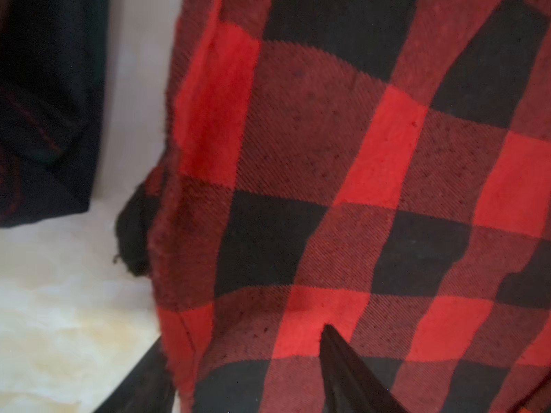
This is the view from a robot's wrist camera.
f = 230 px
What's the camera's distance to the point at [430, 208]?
Maybe 0.108 metres.
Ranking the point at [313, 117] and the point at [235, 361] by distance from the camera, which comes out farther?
It would be the point at [235, 361].
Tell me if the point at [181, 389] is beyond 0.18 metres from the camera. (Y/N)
N
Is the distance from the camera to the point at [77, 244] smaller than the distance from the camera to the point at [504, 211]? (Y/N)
Y
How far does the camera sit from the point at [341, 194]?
It's 0.096 metres away.
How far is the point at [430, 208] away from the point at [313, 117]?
About 0.066 metres apart.
